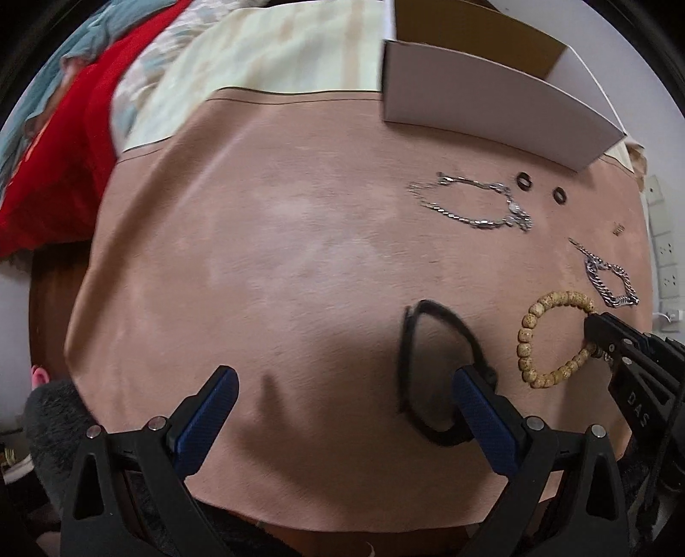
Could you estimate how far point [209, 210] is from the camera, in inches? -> About 6.0 inches from the camera.
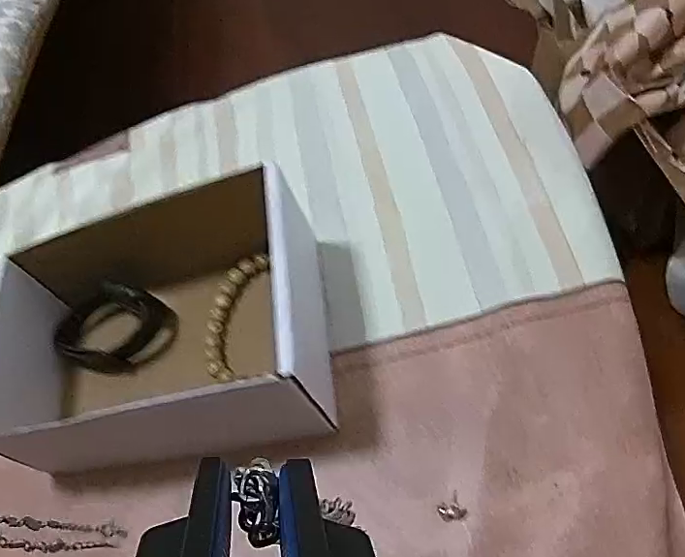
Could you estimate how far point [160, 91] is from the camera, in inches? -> About 50.8 inches from the camera.
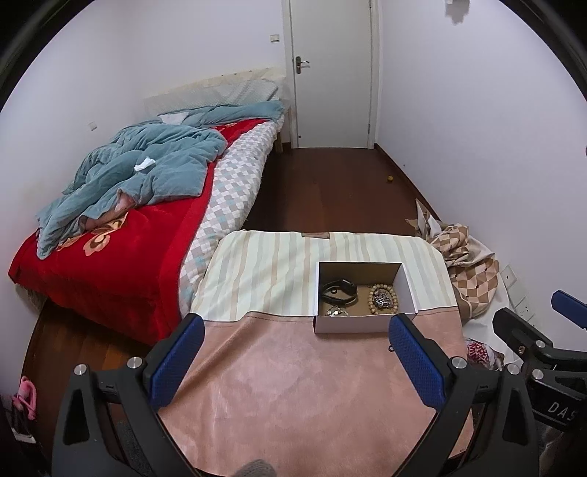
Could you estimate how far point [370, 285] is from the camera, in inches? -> About 18.3 inches from the camera.
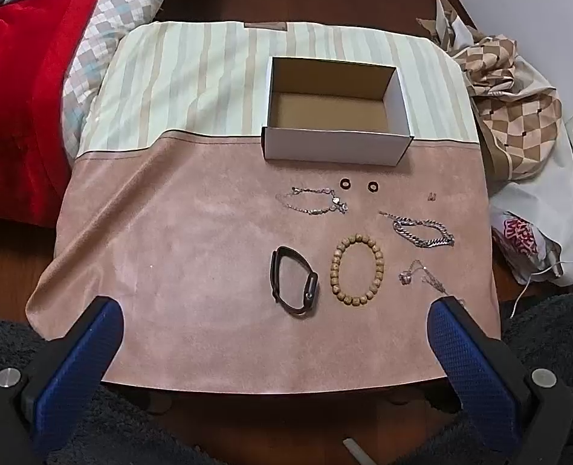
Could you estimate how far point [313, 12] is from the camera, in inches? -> About 48.0 inches from the camera.
